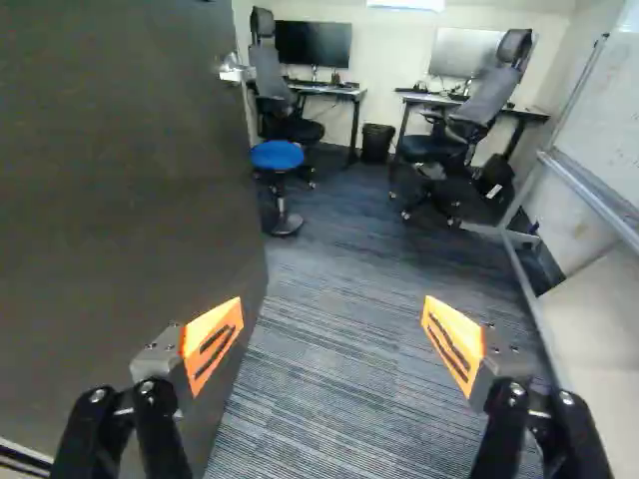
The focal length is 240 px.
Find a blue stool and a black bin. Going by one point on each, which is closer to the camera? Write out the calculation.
Blue stool: pixel (279, 156), depth ~ 138.5 cm
Black bin: pixel (378, 144), depth ~ 275.8 cm
Comparison: 138.5 < 275.8
Answer: blue stool
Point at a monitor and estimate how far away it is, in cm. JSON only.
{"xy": [313, 43], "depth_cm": 238.6}
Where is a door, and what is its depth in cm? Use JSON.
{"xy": [111, 201], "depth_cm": 34.4}
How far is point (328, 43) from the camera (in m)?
2.355
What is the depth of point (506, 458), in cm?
7.8
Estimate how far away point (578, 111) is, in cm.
117.7
